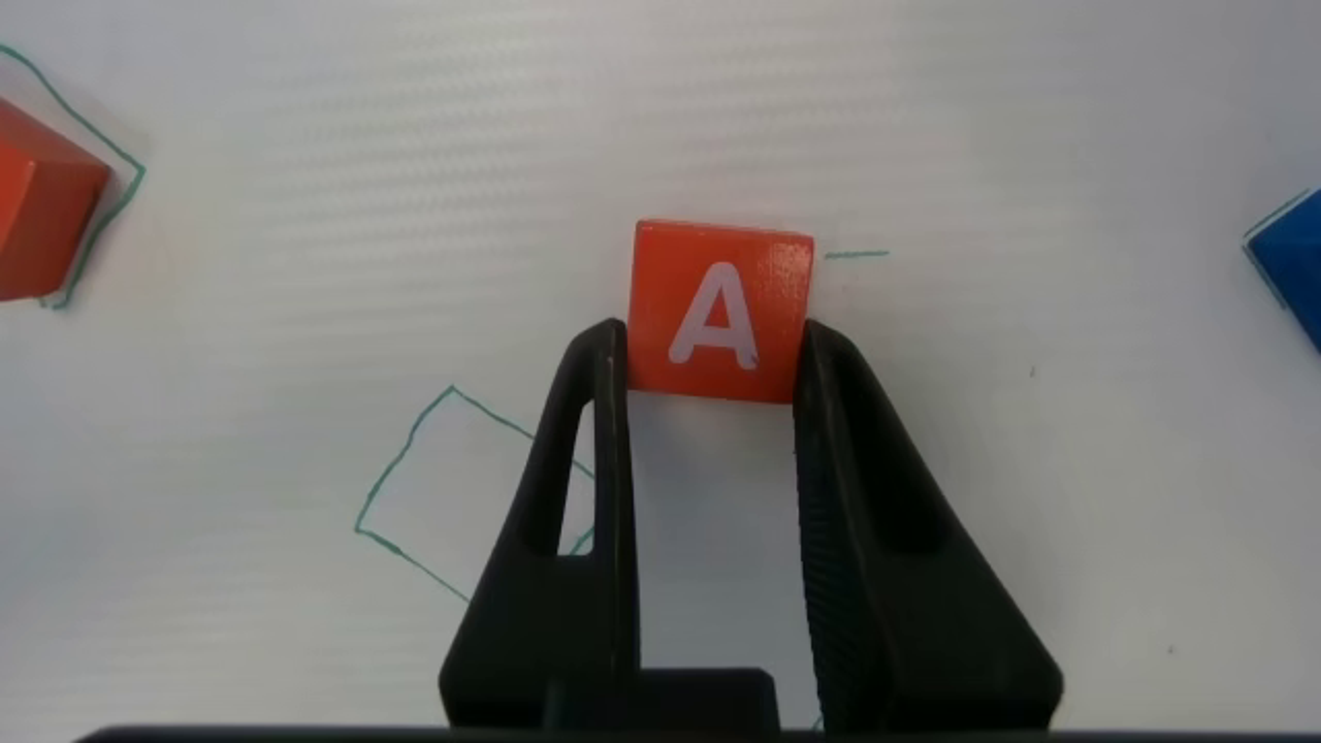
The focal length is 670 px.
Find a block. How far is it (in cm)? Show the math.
Location: (723, 277)
Endpoints: (631, 303), (803, 320)
Size in the image = sqrt((803 - 631)^2 + (320 - 303)^2) = 173 px
True size ≈ 2.9 cm
Distance = focal length * true size / size in the image = 670 * 2.9 / 173 = 11.2 cm
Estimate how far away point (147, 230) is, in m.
0.13
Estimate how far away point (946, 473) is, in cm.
13.4
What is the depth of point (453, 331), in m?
0.13
